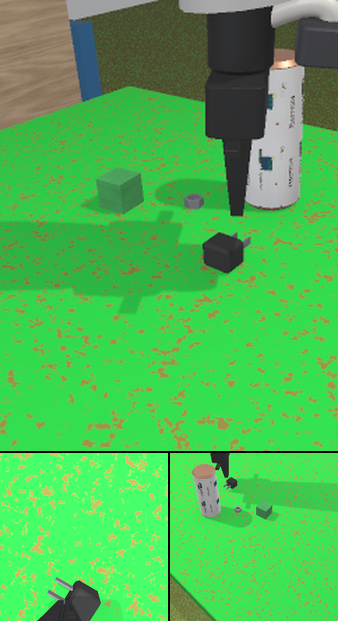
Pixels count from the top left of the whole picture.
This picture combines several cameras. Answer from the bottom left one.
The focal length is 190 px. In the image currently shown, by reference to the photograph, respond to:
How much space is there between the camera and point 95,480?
152mm

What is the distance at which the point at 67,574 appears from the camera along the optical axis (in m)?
0.160

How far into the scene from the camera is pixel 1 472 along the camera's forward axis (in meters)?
0.148

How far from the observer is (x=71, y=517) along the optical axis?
0.155m

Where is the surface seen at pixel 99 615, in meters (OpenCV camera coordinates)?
(0.013, 0.069, 0.165)

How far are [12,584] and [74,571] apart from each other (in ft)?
0.182

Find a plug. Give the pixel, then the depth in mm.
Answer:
(80, 598), 140 mm

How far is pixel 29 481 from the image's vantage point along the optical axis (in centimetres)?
15.0

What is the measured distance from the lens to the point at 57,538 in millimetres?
156

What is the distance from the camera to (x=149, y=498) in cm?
15.5

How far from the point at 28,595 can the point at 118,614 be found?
0.080 metres

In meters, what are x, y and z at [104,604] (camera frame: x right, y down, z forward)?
(0.017, 0.058, 0.164)

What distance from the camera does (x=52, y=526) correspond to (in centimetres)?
15.5
